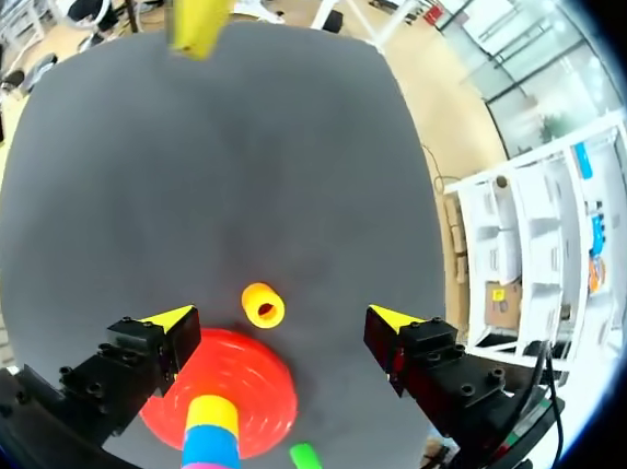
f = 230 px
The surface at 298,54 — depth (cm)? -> approx. 26.0 cm
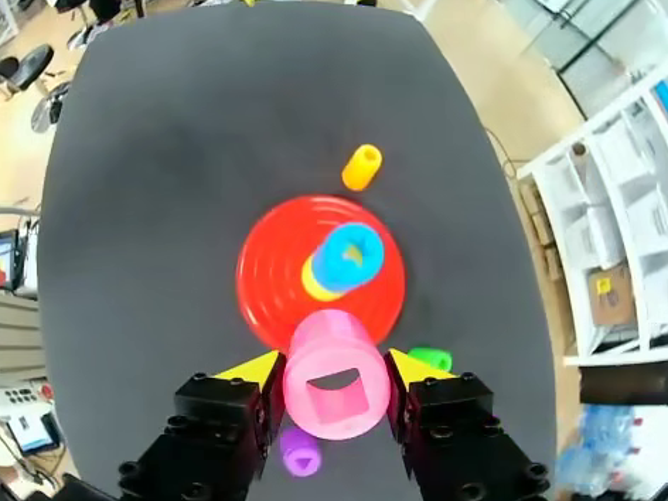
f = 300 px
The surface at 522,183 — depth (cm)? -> approx. 142.5 cm
